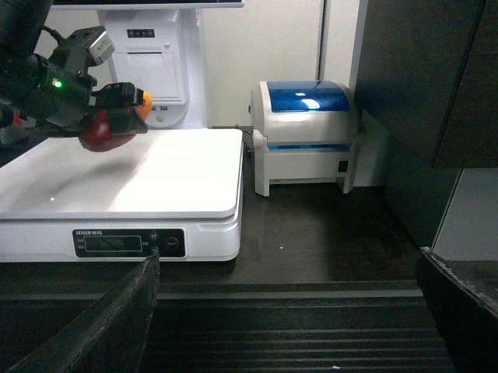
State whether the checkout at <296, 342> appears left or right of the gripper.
right

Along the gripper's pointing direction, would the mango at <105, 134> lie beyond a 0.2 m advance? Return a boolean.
true

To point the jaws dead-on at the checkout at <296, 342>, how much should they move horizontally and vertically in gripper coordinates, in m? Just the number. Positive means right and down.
(0.045, 0.319)

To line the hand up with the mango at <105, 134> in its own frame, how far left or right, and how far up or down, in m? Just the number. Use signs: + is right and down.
(-0.184, 0.052)

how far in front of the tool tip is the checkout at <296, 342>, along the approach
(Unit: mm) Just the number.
188

